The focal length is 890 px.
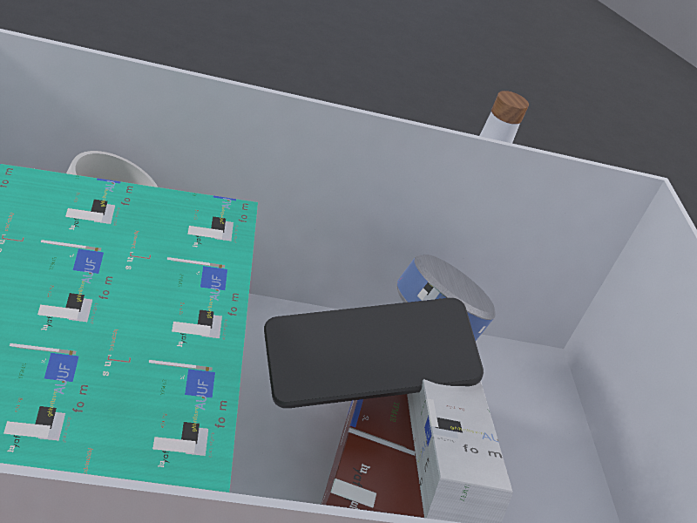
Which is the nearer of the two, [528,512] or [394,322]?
[394,322]

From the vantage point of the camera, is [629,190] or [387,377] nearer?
[387,377]

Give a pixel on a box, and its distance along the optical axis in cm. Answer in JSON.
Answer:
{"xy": [458, 455], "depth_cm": 58.4}

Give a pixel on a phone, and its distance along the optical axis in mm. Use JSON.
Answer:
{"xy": [369, 352], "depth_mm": 675}

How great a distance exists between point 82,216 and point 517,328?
1.667ft

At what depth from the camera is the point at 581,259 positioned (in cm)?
84.5

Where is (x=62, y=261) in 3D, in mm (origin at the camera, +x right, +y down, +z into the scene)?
(-162, 0, 501)

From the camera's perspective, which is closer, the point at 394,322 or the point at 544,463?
the point at 394,322

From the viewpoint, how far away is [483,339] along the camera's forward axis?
89.7cm

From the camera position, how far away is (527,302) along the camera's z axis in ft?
2.881

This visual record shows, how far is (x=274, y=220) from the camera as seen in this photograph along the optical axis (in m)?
0.801

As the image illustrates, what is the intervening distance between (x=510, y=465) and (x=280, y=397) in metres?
0.244

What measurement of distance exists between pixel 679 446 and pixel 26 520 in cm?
50.0

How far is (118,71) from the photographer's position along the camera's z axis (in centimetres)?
70.2

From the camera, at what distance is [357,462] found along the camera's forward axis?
655 millimetres

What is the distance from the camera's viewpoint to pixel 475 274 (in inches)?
33.52

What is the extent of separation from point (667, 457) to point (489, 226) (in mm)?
251

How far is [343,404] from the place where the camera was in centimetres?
77.8

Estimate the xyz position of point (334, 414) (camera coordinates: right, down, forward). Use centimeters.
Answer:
(-1.2, 13.2, 76.5)
